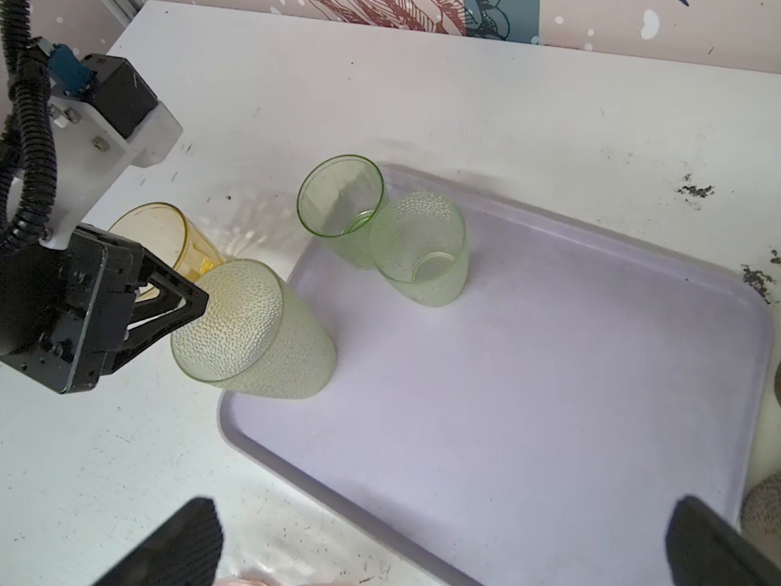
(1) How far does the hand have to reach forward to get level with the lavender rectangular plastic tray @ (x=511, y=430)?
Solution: 19.0 cm
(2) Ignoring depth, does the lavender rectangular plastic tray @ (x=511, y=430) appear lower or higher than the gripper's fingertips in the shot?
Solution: higher
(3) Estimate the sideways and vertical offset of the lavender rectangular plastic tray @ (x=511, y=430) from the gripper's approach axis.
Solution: 5.3 cm to the right; 17.6 cm down
